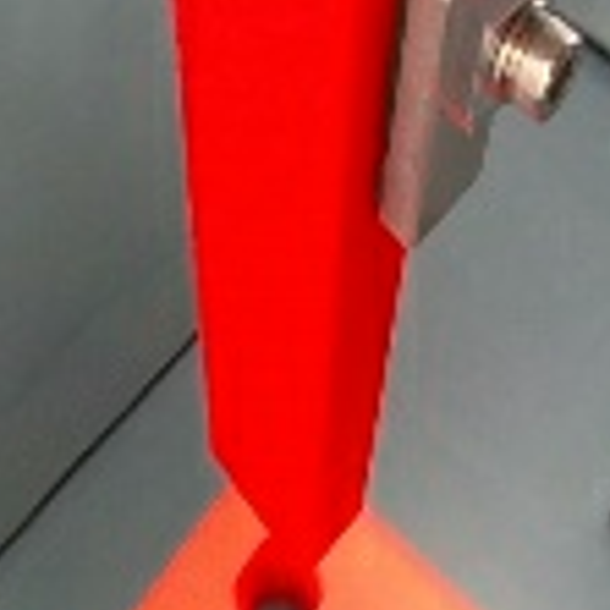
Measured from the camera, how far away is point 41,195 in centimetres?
41.7

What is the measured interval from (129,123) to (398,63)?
34.2cm

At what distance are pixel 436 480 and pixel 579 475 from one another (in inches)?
2.91

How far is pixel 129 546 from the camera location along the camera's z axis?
421mm

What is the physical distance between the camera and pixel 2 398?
0.410 metres

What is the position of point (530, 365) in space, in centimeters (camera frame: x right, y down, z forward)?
(12.3, 2.5, 47.8)

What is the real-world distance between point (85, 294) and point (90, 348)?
0.021 metres

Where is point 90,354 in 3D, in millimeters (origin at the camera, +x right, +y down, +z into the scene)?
(-109, 19, 436)

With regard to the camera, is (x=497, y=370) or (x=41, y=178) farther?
(x=497, y=370)

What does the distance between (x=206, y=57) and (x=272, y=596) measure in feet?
0.936

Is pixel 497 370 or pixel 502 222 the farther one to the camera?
pixel 502 222

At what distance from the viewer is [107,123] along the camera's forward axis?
0.436 meters

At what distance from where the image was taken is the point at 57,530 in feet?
1.390

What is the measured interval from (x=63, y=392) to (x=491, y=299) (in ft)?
0.789

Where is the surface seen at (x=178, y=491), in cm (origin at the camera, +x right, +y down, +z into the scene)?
(-6.4, 7.1, 43.6)

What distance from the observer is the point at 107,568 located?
16.39 inches

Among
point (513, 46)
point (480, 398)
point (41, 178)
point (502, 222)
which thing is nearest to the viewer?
point (513, 46)

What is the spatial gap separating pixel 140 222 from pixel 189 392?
7.3cm

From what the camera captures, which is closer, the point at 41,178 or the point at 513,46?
the point at 513,46

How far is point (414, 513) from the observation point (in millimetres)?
436

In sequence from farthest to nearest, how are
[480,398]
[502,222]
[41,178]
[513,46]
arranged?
[502,222]
[480,398]
[41,178]
[513,46]

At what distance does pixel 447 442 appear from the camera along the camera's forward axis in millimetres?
455

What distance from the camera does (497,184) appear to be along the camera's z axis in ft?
1.764
